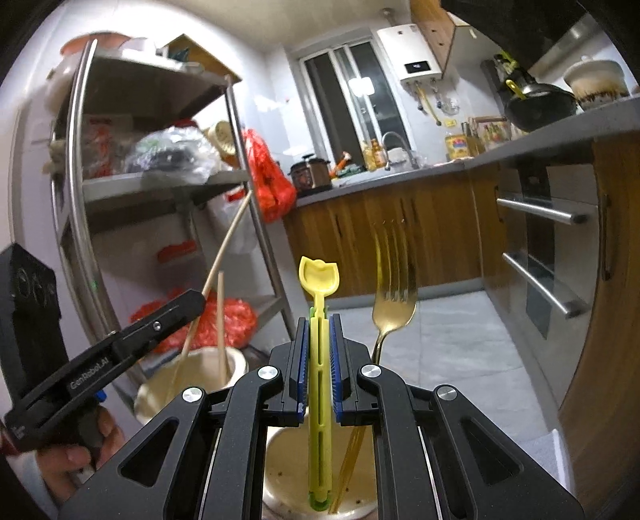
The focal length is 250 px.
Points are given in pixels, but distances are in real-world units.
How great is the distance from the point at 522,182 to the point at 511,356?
671mm

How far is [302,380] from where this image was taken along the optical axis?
7.7 cm

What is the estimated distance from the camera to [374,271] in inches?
59.23

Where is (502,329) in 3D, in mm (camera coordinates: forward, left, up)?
(902, -858, -306)

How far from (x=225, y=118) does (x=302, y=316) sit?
1355 mm

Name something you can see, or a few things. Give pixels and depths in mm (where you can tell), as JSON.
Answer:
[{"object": "gold fork", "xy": [394, 296]}, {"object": "metal shelf rack", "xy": [159, 187], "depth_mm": 426}, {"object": "pale cup", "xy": [192, 376]}, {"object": "yellow plastic spoon", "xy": [319, 275], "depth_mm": 146}]

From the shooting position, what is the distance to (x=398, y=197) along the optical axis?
4.339 feet

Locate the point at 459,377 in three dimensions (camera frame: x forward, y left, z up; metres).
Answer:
(0.771, -0.533, -0.432)

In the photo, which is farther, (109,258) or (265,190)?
(265,190)

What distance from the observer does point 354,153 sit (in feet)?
6.43

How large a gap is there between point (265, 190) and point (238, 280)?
513 mm

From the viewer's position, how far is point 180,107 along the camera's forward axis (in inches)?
27.31

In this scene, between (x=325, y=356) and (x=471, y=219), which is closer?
(x=325, y=356)

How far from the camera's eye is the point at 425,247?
1351 mm

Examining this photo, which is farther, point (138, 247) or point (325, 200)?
point (325, 200)

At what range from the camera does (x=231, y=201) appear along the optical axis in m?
0.86

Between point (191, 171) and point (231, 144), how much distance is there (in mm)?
810

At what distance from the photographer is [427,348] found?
101.5 centimetres
